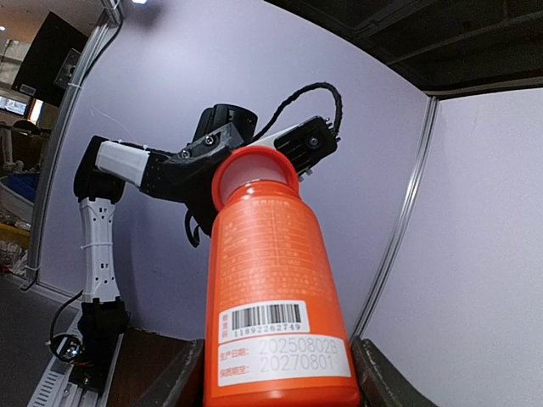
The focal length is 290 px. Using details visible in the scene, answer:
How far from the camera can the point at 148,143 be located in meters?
0.631

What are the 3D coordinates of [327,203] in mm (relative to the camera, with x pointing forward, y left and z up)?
(808, -148, -7)

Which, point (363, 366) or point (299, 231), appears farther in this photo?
point (299, 231)

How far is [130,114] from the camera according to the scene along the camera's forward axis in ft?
1.996

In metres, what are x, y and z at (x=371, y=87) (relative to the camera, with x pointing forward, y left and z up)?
(0.809, -0.295, 0.351)

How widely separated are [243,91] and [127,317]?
58.1 centimetres

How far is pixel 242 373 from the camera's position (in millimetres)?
68

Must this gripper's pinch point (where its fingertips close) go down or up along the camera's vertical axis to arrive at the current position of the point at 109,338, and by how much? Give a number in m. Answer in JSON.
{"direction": "down", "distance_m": 0.212}

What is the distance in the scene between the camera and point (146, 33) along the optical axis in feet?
1.922

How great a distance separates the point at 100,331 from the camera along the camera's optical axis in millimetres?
406

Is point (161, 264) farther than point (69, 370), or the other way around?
point (161, 264)

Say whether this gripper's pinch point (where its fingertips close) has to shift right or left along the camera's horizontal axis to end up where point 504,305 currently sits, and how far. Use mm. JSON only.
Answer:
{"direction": "right", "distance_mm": 528}

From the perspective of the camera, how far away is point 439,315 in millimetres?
651

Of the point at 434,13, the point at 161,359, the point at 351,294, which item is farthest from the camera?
the point at 434,13

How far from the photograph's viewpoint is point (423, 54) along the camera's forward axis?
2.942 m

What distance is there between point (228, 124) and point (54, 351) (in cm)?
56.2

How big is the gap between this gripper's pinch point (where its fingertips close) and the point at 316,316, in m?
0.024

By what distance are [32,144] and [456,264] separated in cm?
176.7

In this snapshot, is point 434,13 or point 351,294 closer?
point 351,294

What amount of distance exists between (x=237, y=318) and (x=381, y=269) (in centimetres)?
91.3

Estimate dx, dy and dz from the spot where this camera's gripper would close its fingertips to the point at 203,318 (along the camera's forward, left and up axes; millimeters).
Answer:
(640, 201, -268)

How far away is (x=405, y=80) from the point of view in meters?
0.853

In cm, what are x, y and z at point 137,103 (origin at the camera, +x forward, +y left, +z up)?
(61.0, 33.1, 23.6)

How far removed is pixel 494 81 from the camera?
213.4cm

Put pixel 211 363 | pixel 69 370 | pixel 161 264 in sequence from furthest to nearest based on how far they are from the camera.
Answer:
pixel 161 264, pixel 69 370, pixel 211 363

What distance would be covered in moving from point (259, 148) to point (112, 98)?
0.612 meters

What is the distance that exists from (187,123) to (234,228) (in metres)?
0.615
